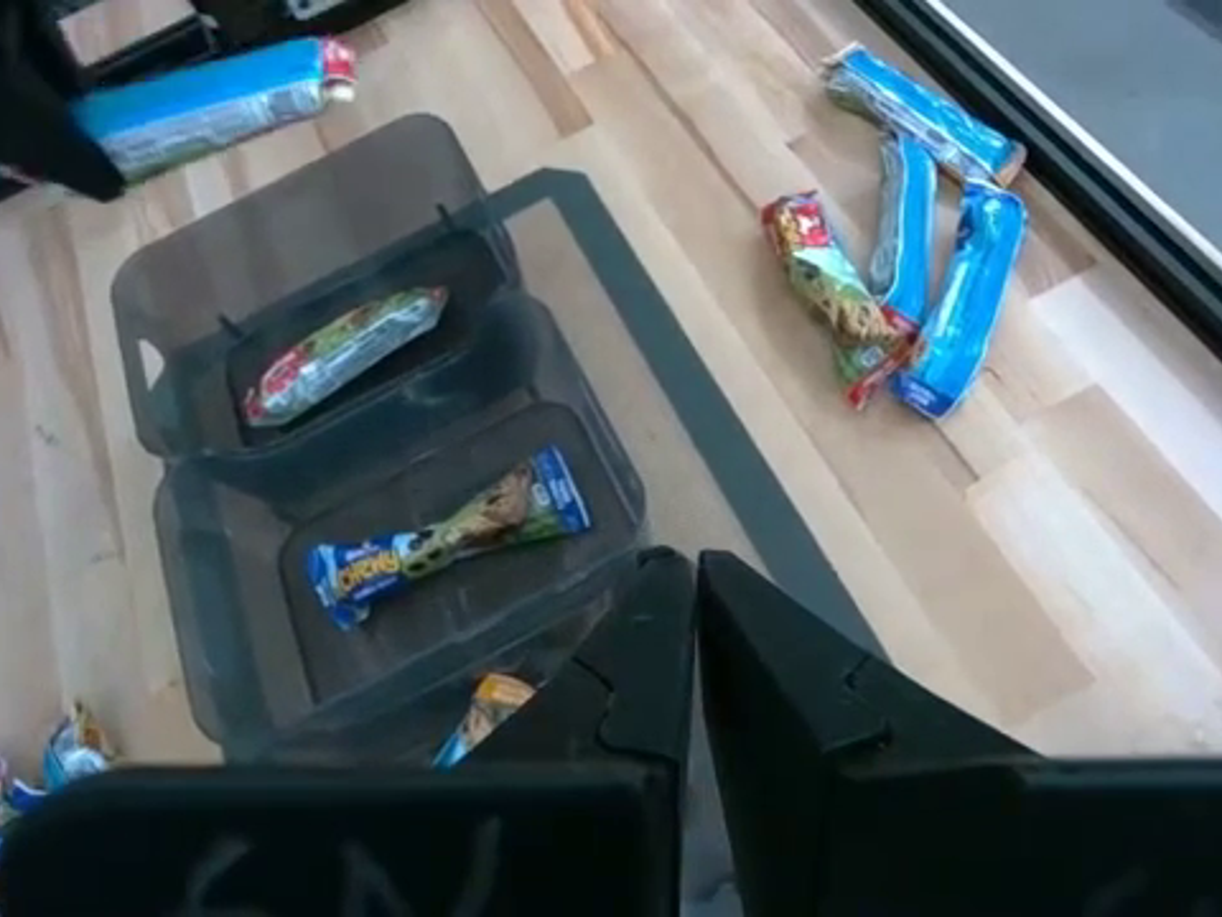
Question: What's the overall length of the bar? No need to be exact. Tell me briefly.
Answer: Around 9 centimeters, longest side.

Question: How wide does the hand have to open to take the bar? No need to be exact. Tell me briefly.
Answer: Something like 3 centimeters.

